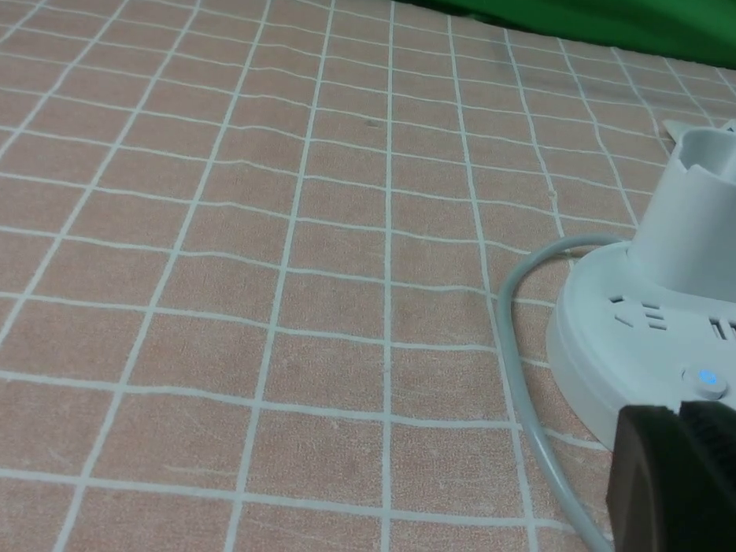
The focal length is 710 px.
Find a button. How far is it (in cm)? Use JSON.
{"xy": [704, 379], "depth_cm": 27.2}
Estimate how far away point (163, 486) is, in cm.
24.3
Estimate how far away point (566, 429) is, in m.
0.29
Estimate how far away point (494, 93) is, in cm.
52.3
